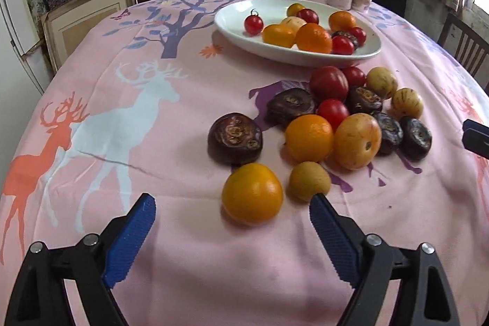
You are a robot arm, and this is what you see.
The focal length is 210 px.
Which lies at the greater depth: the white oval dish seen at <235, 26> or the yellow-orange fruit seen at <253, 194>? white oval dish
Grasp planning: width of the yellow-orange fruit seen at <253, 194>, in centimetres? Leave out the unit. 3.7
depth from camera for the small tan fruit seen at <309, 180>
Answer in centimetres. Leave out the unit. 12.9
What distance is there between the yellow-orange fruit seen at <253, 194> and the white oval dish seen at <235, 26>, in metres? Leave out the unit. 0.270
